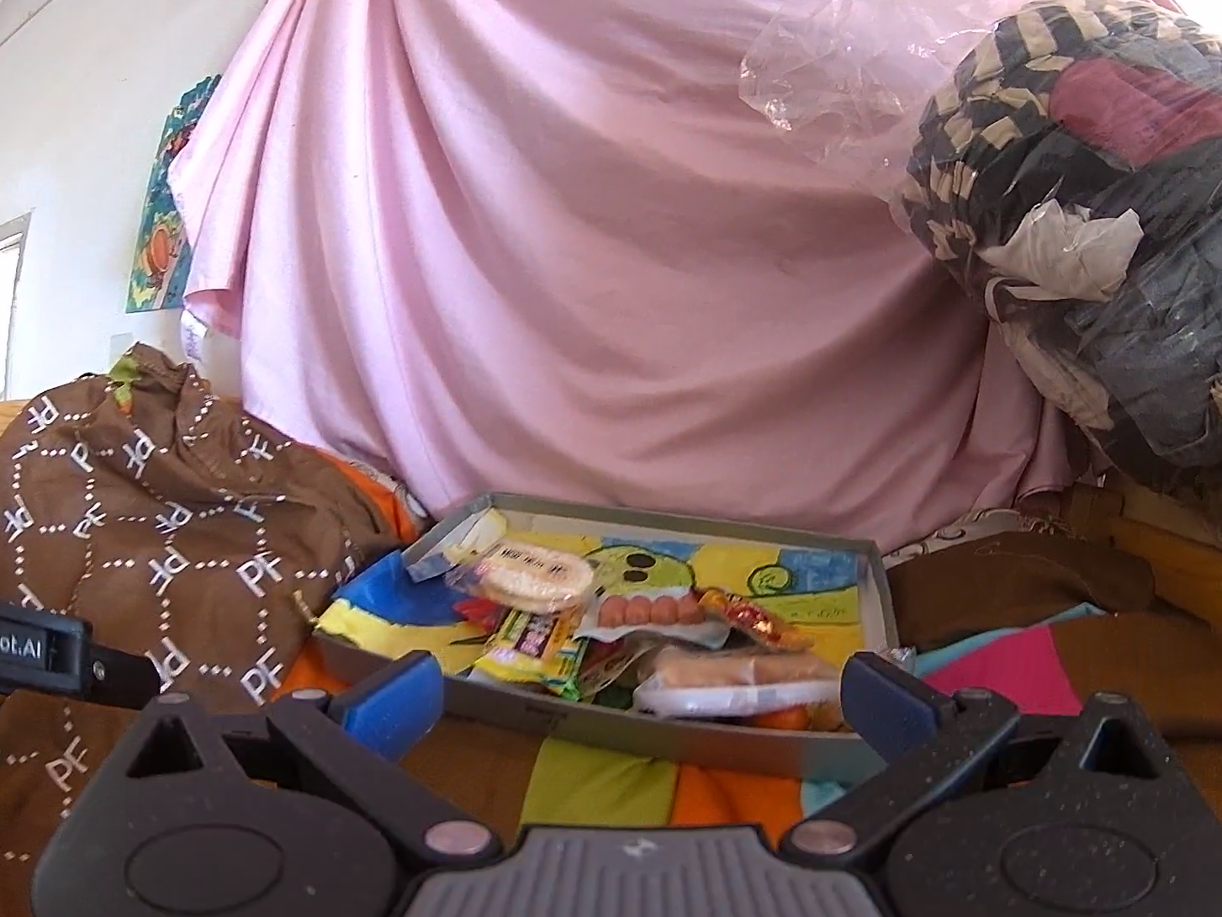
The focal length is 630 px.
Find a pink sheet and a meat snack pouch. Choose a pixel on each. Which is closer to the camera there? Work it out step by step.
Pink sheet: pixel (498, 227), depth ≈ 55.1 cm
Meat snack pouch: pixel (526, 576), depth ≈ 37.6 cm
Compare the depths: 37.6 < 55.1
Closer to the camera: meat snack pouch
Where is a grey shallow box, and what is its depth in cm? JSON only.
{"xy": [811, 755], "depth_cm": 28.3}
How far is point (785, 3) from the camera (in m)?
0.464
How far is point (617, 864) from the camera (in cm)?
5.3
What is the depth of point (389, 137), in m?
0.552
